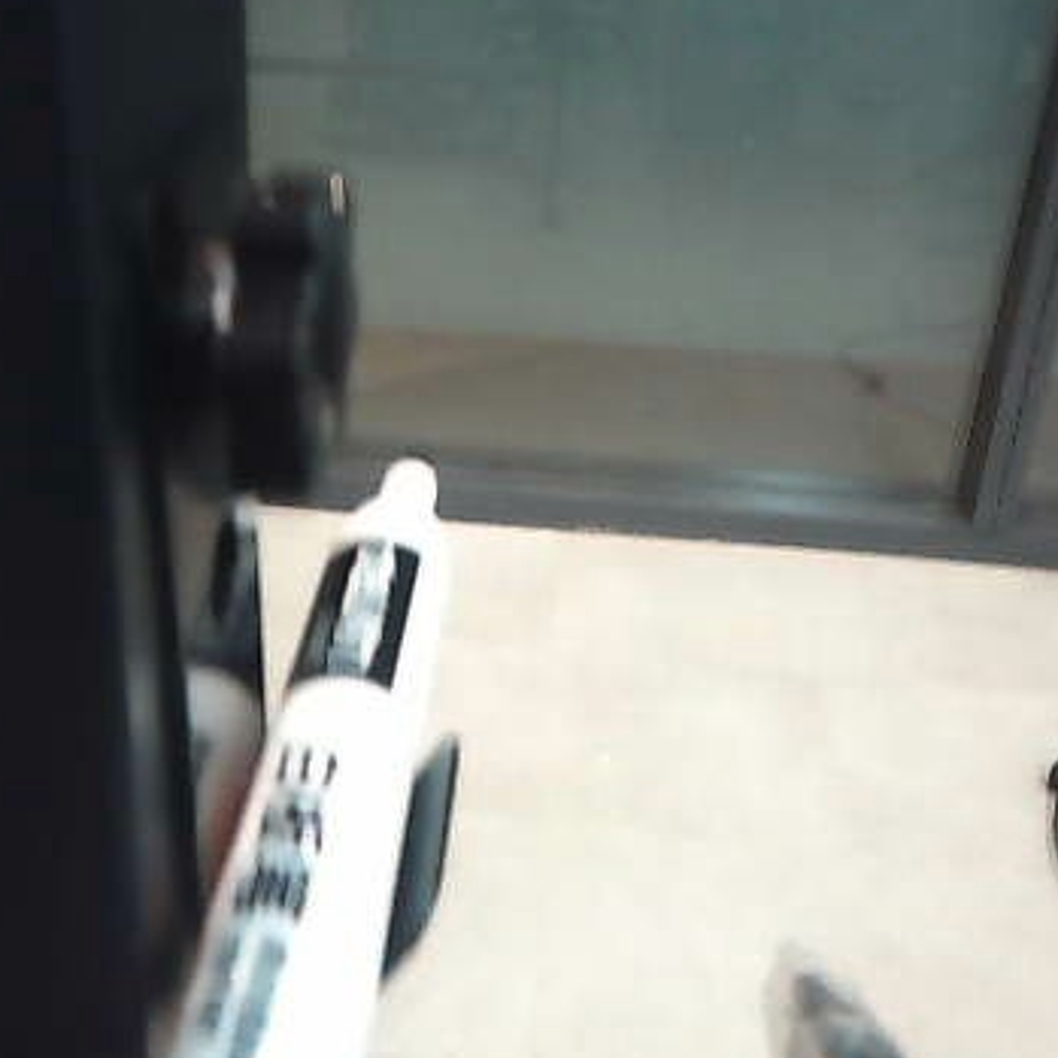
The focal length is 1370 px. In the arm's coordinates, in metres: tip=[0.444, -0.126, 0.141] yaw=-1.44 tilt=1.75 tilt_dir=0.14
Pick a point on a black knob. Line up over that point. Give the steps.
Black knob: pixel (265, 322)
Spot straight below the gripper: (278, 1039)
Gap right in the image: about -0.003 m
Gap up in the image: about 0.010 m
Image right, in the arm's axes = (cos(yaw), sin(yaw)) = (cos(-1.44), sin(-1.44)) = (0.130, -0.991)
Image up, in the arm's axes = (-sin(yaw), cos(yaw)) = (0.991, 0.130)
Move = gap right * image right + gap up * image up = -0.003 * (0.130, -0.991) + 0.010 * (0.991, 0.130) = (0.010, 0.004) m
Target = tip + move = (0.444, -0.126) + (0.010, 0.004) = (0.454, -0.122) m
Length of the move = sqrt(0.010^2 + 0.004^2) = 0.011 m
Lined up before moving (within 0.02 m)? 0.011 < 0.02, so yes
